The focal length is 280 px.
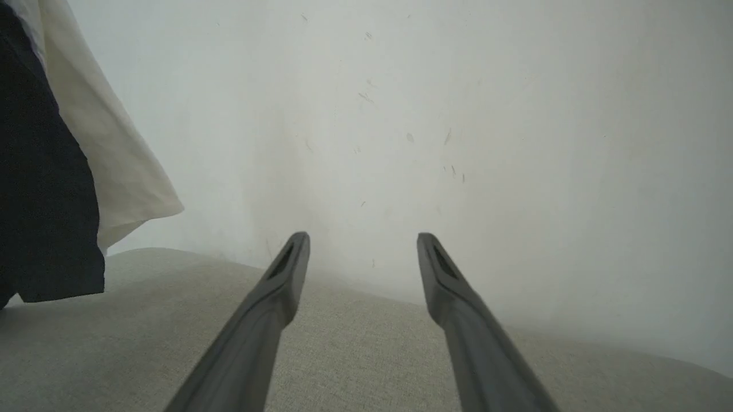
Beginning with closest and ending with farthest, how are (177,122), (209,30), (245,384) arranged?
(245,384) → (209,30) → (177,122)

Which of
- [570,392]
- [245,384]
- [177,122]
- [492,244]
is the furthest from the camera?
[177,122]

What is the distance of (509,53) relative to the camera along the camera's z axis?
0.406 meters

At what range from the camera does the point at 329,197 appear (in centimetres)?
57.6

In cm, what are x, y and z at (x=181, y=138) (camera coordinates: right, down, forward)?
(-43.9, -16.1, 67.7)

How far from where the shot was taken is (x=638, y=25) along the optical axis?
0.346 meters

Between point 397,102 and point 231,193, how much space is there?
0.442 meters

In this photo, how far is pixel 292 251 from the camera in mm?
98

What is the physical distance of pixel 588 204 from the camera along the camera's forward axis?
41.4cm

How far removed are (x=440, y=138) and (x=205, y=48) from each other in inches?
20.42

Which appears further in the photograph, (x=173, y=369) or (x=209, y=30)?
(x=209, y=30)

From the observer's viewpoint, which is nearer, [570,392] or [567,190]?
[570,392]

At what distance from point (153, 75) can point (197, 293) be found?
0.546m

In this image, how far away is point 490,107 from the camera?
432mm

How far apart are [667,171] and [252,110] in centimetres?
70.2

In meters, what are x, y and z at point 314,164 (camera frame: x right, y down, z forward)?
(-0.099, -0.081, 0.568)

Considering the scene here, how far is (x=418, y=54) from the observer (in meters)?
0.450

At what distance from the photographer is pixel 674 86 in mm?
346

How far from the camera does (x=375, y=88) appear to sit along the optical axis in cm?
48.6

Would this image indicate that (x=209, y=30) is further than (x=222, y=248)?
No

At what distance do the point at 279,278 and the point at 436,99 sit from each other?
1.453ft

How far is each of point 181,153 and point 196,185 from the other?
85 mm

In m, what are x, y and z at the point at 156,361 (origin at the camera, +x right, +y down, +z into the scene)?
(-0.229, 0.174, 0.305)
